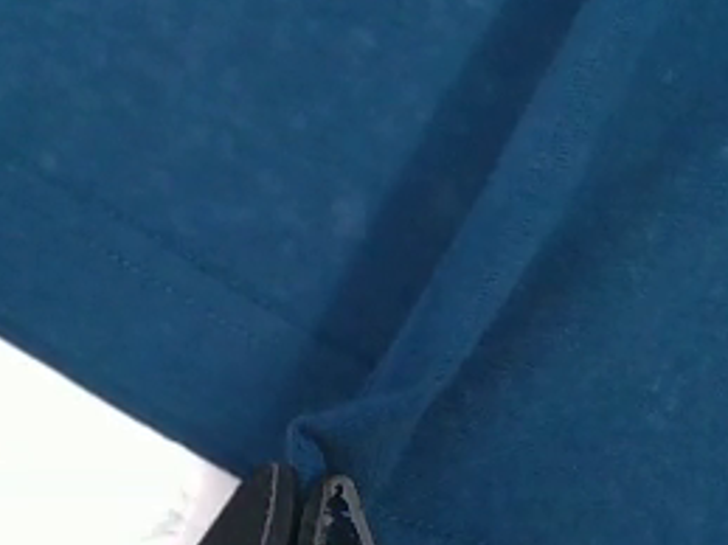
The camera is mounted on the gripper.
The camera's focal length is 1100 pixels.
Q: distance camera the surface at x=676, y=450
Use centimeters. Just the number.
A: 18.3
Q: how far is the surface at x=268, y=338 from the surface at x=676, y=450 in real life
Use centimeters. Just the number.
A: 7.1
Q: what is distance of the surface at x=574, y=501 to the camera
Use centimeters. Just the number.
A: 18.4
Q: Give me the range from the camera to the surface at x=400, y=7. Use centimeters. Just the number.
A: 18.4
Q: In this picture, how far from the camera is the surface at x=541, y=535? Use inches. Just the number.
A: 7.3
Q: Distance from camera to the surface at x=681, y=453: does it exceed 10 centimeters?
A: Yes.
